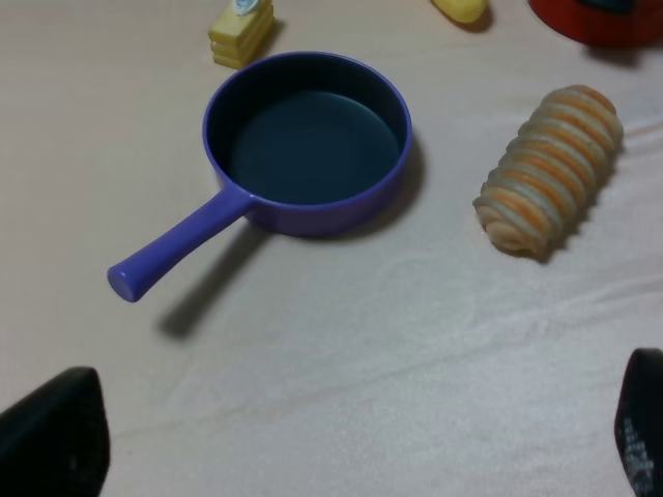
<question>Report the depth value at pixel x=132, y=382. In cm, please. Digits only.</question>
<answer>37.6</answer>
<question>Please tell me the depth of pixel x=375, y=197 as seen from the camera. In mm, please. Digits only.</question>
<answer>420</answer>
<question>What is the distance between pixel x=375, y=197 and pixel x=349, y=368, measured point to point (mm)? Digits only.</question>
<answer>115</answer>
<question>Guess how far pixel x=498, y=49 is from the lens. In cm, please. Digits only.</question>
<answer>53.9</answer>
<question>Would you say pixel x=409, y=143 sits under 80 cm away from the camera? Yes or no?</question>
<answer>Yes</answer>
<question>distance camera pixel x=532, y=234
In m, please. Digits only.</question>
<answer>0.404</answer>
